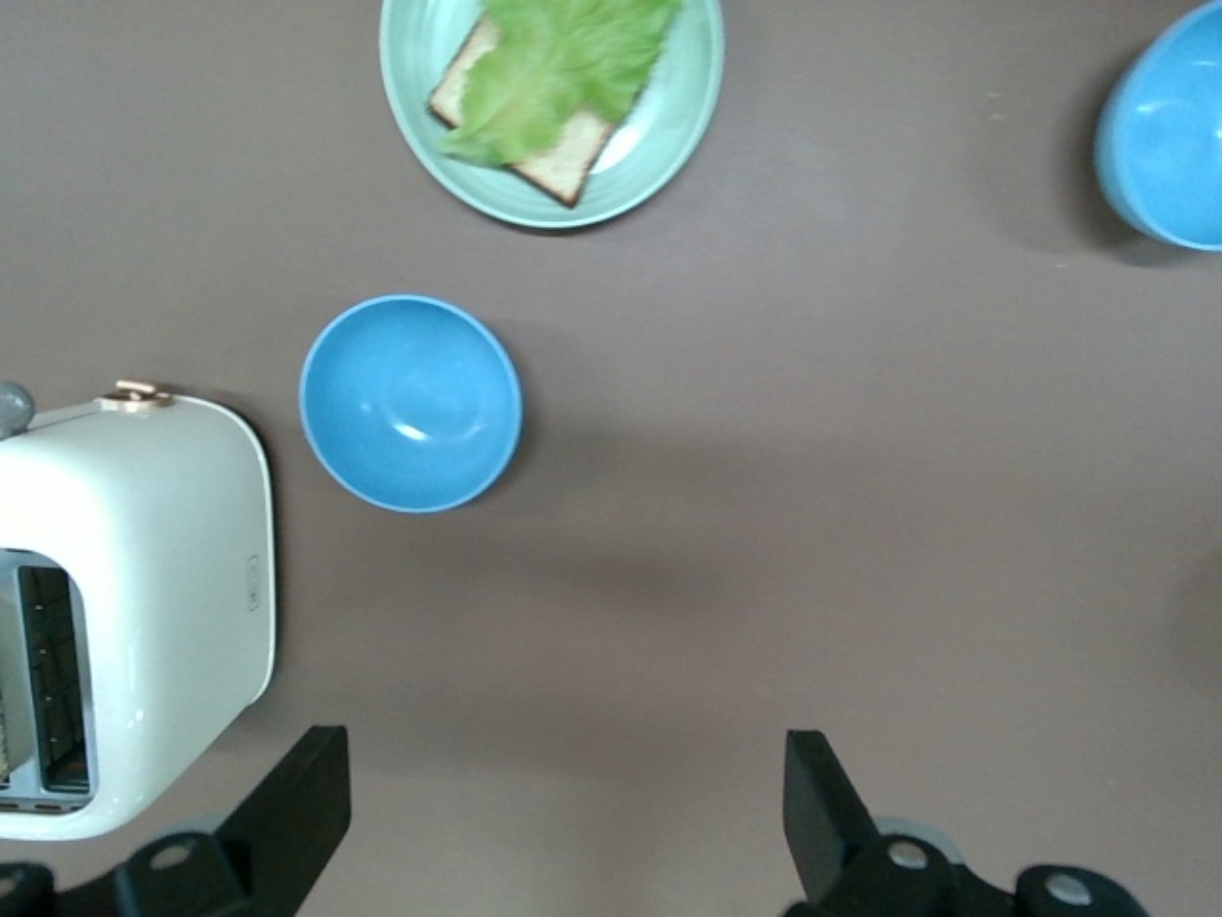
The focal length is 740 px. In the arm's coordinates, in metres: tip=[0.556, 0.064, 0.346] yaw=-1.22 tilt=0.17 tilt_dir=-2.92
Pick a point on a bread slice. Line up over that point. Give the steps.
Bread slice: pixel (558, 170)
Going straight down, the gripper lands at: (612, 426)
Gap right in the picture: about -0.029 m
Gap up in the picture: about 0.163 m
Picture right, in the arm's axes = (cos(yaw), sin(yaw)) = (cos(-1.22), sin(-1.22)) = (0.344, -0.939)
Picture up, in the arm's axes = (-sin(yaw), cos(yaw)) = (0.939, 0.344)
Move = gap right * picture right + gap up * picture up = -0.029 * (0.344, -0.939) + 0.163 * (0.939, 0.344) = (0.143, 0.083) m
New position = tip + move = (0.556, 0.064) + (0.143, 0.083) = (0.699, 0.147) m
Distance to move = sqrt(0.143^2 + 0.083^2) = 0.165 m
Lined up before the move (within 0.02 m)? 0.165 >= 0.02, so no
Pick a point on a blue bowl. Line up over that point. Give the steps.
Blue bowl: pixel (409, 386)
Going straight down, the gripper lands at: (612, 426)
Gap right in the picture: about -0.133 m
Gap up in the picture: about 0.033 m
Picture right, in the arm's axes = (cos(yaw), sin(yaw)) = (cos(-1.22), sin(-1.22)) = (0.344, -0.939)
Picture up, in the arm's axes = (-sin(yaw), cos(yaw)) = (0.939, 0.344)
Move = gap right * picture right + gap up * picture up = -0.133 * (0.344, -0.939) + 0.033 * (0.939, 0.344) = (-0.015, 0.136) m
New position = tip + move = (0.556, 0.064) + (-0.015, 0.136) = (0.541, 0.200) m
Distance to move = sqrt((-0.015)^2 + 0.136^2) = 0.137 m
Lined up before the move (within 0.02 m)? 0.137 >= 0.02, so no
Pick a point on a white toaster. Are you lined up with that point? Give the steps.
White toaster: pixel (138, 562)
Going straight down, the gripper lands at: (612, 426)
Gap right in the picture: about -0.240 m
Gap up in the picture: about -0.036 m
Picture right, in the arm's axes = (cos(yaw), sin(yaw)) = (cos(-1.22), sin(-1.22)) = (0.344, -0.939)
Picture up, in the arm's axes = (-sin(yaw), cos(yaw)) = (0.939, 0.344)
Move = gap right * picture right + gap up * picture up = -0.240 * (0.344, -0.939) + (-0.036) * (0.939, 0.344) = (-0.116, 0.213) m
New position = tip + move = (0.556, 0.064) + (-0.116, 0.213) = (0.440, 0.277) m
Distance to move = sqrt((-0.116)^2 + 0.213^2) = 0.243 m
Lined up (within 0.02 m)? 0.243 >= 0.02, so no
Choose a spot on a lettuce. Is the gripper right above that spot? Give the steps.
Lettuce: pixel (566, 56)
Going straight down, the gripper lands at: (612, 426)
Gap right in the picture: about -0.021 m
Gap up in the picture: about 0.225 m
Picture right, in the arm's axes = (cos(yaw), sin(yaw)) = (cos(-1.22), sin(-1.22)) = (0.344, -0.939)
Picture up, in the arm's axes = (-sin(yaw), cos(yaw)) = (0.939, 0.344)
Move = gap right * picture right + gap up * picture up = -0.021 * (0.344, -0.939) + 0.225 * (0.939, 0.344) = (0.204, 0.097) m
New position = tip + move = (0.556, 0.064) + (0.204, 0.097) = (0.760, 0.161) m
Distance to move = sqrt(0.204^2 + 0.097^2) = 0.226 m
Lined up (within 0.02 m)? 0.226 >= 0.02, so no
